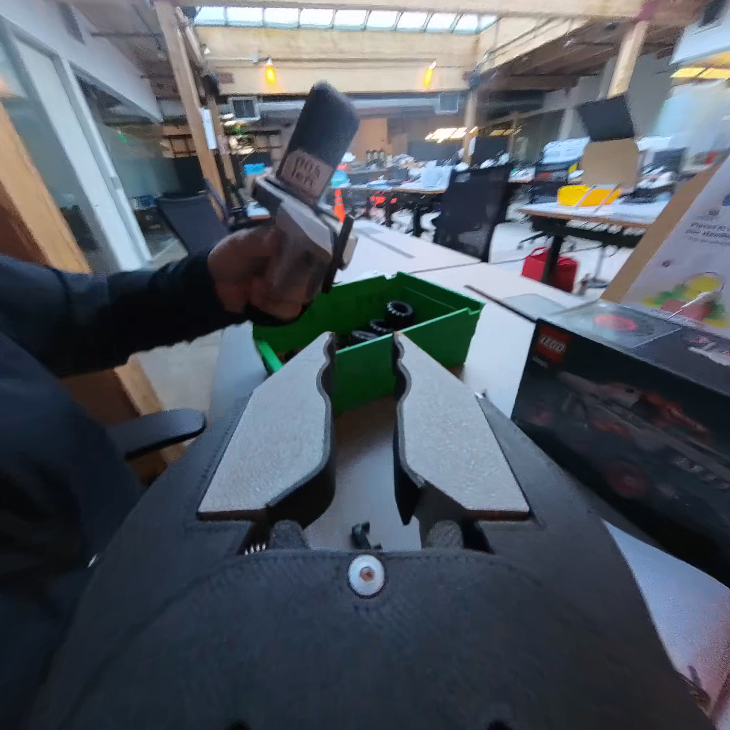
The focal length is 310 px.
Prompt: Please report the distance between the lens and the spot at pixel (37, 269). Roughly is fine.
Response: roughly 32 centimeters

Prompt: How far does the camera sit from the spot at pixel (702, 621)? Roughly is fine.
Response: roughly 19 centimeters

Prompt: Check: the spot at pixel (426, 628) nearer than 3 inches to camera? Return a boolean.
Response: true

